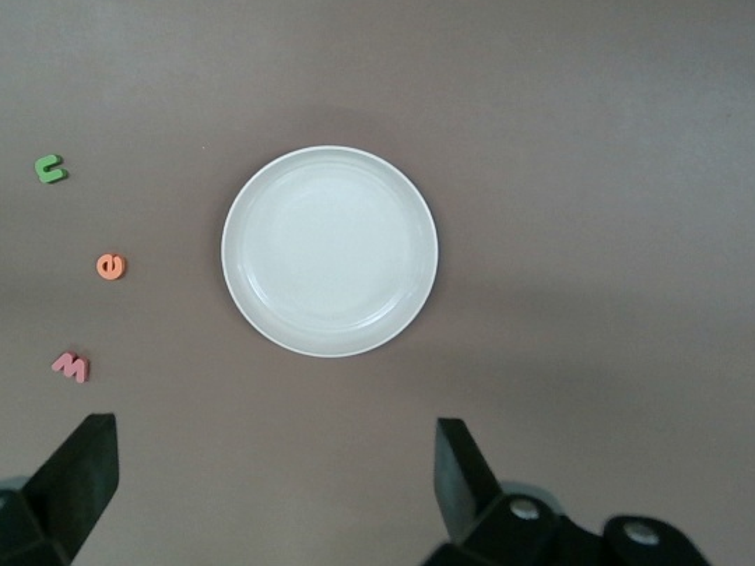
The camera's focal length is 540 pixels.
Depth-wise, along the approach, the empty beige plate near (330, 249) lies in front of the fingers by 35.4 centimetres.
In the tool frame, the up-or-down offset from the tool line to the empty beige plate is 0.3 centimetres up.
The lateral move that lines the hand up with the empty beige plate is 2.7 centimetres right.
